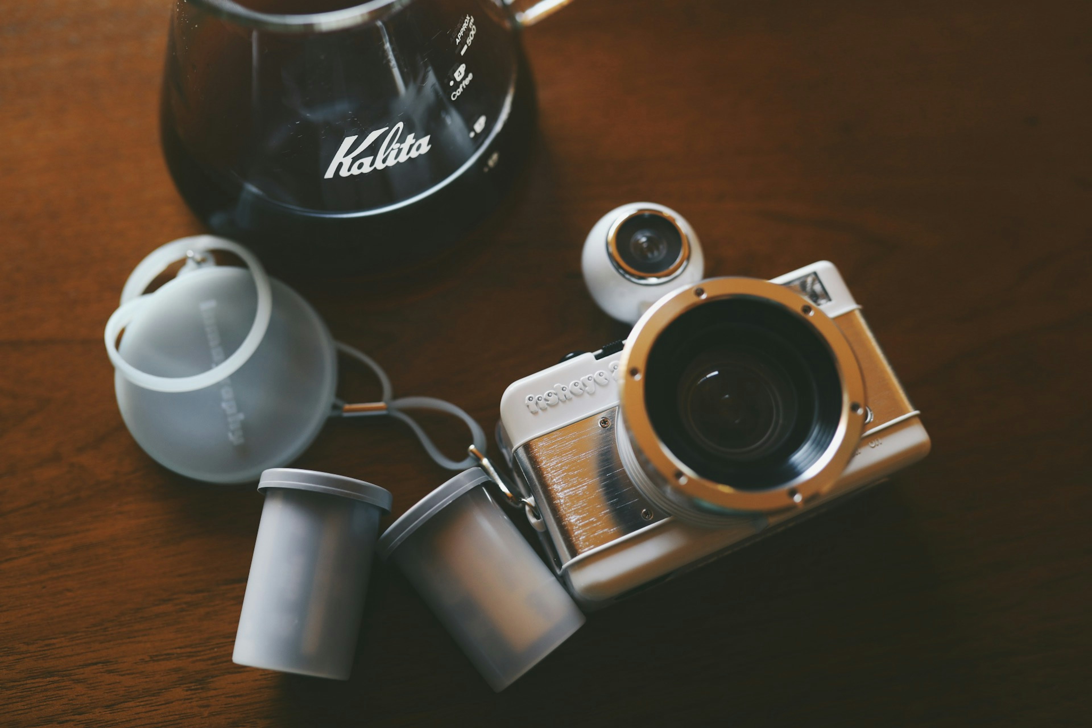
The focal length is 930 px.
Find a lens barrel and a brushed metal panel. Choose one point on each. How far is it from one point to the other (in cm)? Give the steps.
Lens barrel: at (737, 401), depth ≈ 23.2 cm
Brushed metal panel: at (583, 485), depth ≈ 23.9 cm
Difference across the image ≈ 4.4 cm
Depth difference = 23.9 − 23.2 = 0.7 cm
Distance = √(difference across the image² + depth difference²) = √(4.4² + 0.7²) = 4.5 cm
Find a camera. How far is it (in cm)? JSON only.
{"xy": [704, 428], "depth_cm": 22.8}
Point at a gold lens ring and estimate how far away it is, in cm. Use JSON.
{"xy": [680, 469], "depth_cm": 20.5}
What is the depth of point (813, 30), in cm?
30.6
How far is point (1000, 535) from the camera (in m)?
0.277
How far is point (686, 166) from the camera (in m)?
0.295
